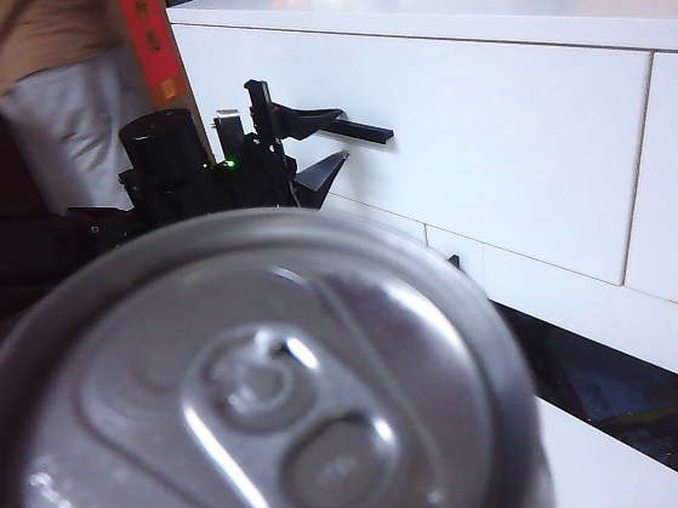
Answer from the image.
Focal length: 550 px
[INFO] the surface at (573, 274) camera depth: 47.5 centimeters.
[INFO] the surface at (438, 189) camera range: 53.8 centimeters.
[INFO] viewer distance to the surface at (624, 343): 47.4 centimeters.
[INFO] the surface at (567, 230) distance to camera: 45.5 centimeters.
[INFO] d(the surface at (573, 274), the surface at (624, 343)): 7.3 centimeters.
